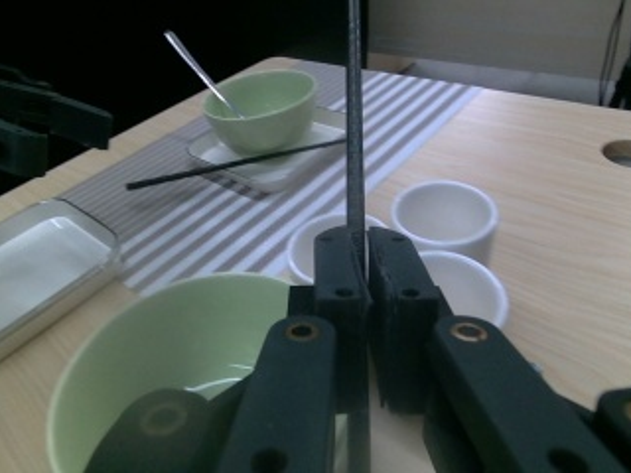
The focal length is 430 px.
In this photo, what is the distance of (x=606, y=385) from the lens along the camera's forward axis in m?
0.233

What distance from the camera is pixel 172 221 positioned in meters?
0.409

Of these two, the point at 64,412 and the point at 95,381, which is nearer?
the point at 64,412

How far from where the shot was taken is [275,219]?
1.271 feet

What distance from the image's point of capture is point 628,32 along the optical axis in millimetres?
1243

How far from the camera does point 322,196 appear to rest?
0.405 meters

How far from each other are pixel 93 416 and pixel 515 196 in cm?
34.1

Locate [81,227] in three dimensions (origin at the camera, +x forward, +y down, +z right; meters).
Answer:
(0.410, -0.009, -0.223)

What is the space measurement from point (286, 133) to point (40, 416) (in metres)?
0.300

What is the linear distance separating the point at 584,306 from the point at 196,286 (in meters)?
0.241

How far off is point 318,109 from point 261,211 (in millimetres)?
176

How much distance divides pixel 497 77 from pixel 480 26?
450 millimetres

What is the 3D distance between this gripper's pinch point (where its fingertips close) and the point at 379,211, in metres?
0.268

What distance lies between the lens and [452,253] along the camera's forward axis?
231mm

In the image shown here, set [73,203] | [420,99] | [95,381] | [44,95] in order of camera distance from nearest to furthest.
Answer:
[95,381] < [44,95] < [73,203] < [420,99]

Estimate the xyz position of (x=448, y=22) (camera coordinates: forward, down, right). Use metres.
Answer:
(1.611, -0.813, 0.506)

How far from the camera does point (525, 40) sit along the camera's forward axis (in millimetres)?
1477

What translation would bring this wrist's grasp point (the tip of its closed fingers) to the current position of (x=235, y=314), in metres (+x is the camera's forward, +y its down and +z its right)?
(0.122, 0.036, -0.054)

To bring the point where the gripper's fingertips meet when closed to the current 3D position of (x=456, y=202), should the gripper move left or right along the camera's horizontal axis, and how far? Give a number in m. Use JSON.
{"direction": "right", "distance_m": 0.082}

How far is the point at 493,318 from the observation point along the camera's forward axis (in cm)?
19.7

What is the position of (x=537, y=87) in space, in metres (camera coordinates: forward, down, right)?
(1.791, -0.631, 0.939)

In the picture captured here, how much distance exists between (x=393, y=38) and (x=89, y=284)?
177.5 cm

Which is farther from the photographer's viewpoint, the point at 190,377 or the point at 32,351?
the point at 32,351

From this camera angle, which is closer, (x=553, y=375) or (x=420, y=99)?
(x=553, y=375)

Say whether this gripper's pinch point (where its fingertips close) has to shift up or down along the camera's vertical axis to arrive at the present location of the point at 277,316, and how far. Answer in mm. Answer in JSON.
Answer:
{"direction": "down", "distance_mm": 36}

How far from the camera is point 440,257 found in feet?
0.756

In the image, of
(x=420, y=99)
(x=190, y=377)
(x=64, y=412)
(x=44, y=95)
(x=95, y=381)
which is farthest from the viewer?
(x=420, y=99)
